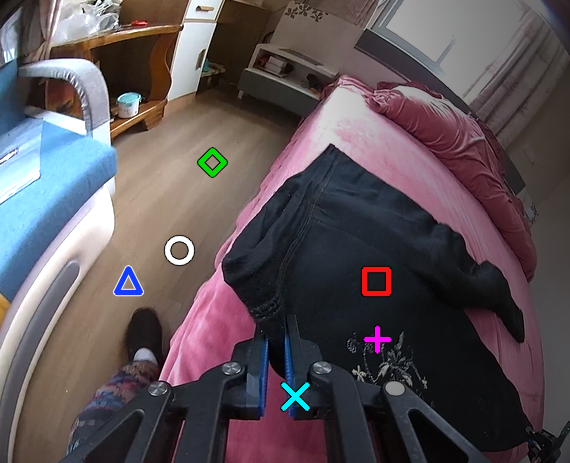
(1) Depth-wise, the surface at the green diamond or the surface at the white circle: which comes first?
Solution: the surface at the white circle
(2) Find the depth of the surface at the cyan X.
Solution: approx. 2.3 inches
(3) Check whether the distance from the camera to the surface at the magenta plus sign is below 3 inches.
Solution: no
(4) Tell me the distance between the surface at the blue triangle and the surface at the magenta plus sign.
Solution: approx. 25.5 inches
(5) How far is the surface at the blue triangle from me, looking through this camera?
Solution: approx. 21.8 inches
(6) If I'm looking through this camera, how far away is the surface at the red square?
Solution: approx. 7.5 inches
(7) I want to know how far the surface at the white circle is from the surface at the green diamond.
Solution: approx. 18.2 inches
